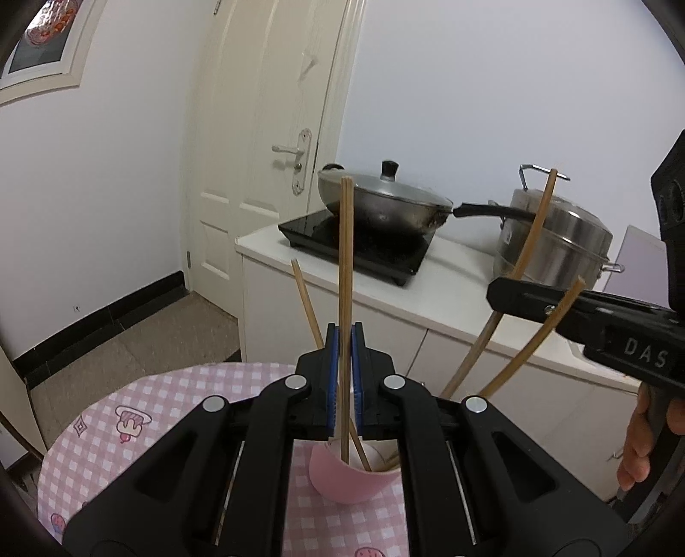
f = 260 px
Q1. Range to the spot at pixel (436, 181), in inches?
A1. 30.0 in.

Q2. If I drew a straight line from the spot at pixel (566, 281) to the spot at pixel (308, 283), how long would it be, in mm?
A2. 503 mm.

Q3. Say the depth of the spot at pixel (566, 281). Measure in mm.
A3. 386 mm.

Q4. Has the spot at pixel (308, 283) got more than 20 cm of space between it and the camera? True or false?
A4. True.

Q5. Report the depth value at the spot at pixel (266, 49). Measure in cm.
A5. 81.7 cm.

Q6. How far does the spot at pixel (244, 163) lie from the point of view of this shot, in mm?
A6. 1051 mm.

